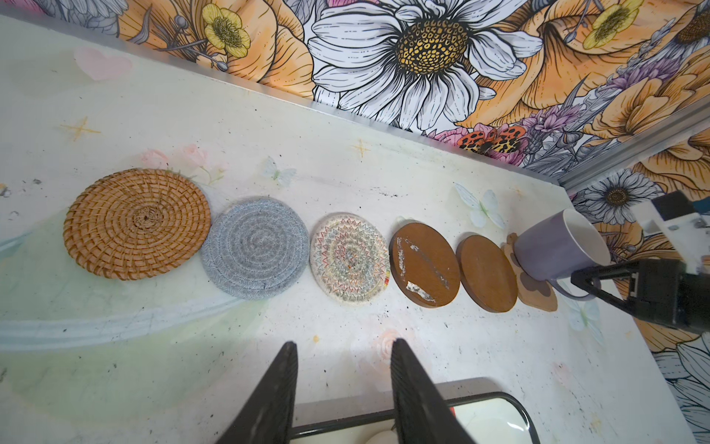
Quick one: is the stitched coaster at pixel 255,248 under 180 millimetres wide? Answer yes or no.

yes

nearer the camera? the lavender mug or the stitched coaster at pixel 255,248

the stitched coaster

